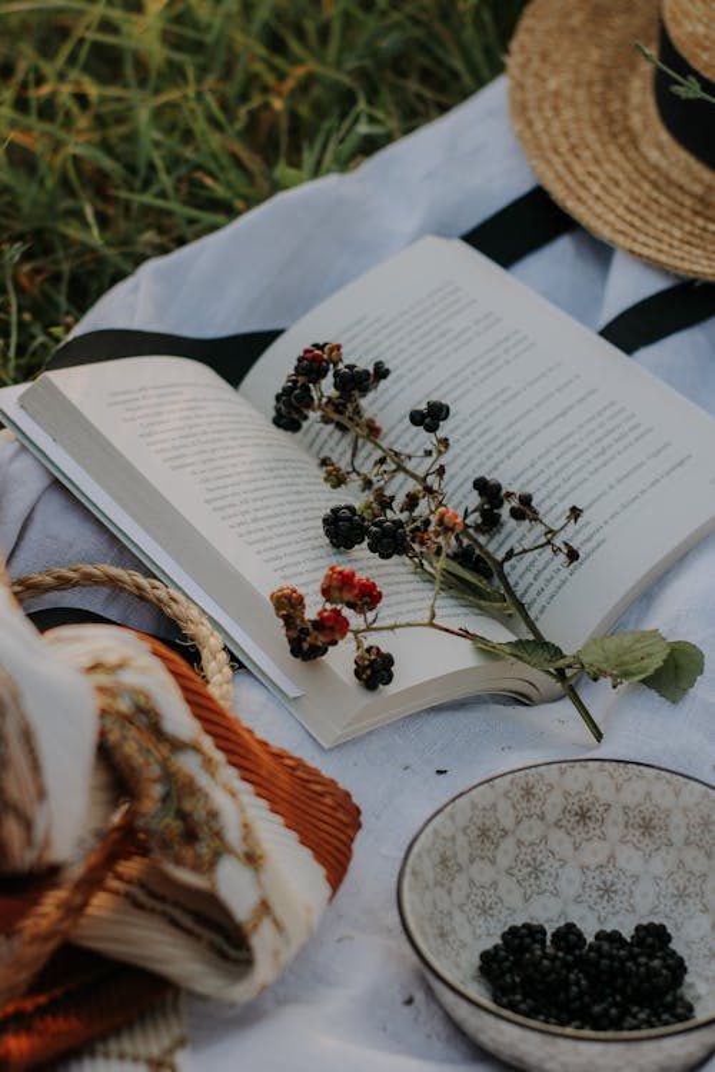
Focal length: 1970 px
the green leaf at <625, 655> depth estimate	82.2 centimetres
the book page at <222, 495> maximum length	22.4 centimetres
